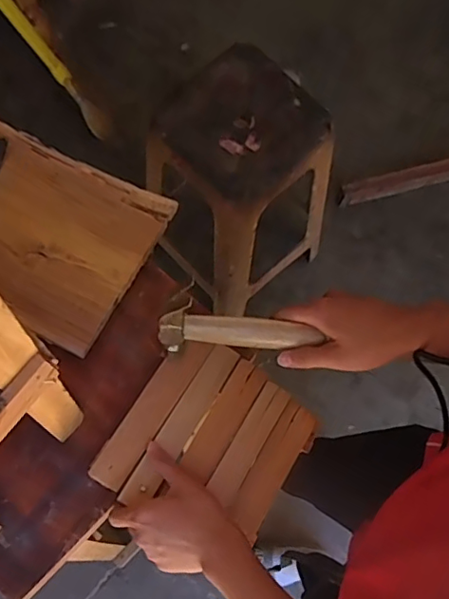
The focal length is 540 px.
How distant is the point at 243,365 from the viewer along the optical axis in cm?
61.7

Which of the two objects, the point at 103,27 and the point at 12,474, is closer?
the point at 12,474

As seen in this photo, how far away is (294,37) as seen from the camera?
1633 mm

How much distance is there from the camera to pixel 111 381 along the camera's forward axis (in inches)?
25.28

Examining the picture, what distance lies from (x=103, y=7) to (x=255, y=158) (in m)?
0.890

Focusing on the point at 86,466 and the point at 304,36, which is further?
the point at 304,36

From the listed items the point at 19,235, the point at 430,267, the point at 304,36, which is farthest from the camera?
the point at 304,36

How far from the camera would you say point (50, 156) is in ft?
2.433

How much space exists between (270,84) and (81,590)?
3.898 ft

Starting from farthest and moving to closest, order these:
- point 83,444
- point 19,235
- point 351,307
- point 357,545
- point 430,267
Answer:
point 430,267 > point 19,235 > point 83,444 > point 351,307 > point 357,545

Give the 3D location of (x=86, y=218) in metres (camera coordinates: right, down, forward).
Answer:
(-0.171, -0.090, 0.701)

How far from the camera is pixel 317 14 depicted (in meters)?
1.588

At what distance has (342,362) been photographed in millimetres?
540

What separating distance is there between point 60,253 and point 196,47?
1.166 m

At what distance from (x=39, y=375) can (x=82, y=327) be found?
227 mm

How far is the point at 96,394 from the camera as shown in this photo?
62.0cm

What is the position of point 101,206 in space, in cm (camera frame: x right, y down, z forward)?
(-15.5, -10.6, 71.3)

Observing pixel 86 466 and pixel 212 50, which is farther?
pixel 212 50

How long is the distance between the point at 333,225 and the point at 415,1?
0.607 m

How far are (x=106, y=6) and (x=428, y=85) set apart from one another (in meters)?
0.890

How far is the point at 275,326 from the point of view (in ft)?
1.854

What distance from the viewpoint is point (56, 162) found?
0.738m

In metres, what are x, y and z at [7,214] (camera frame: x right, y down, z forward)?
(-0.266, -0.095, 0.692)
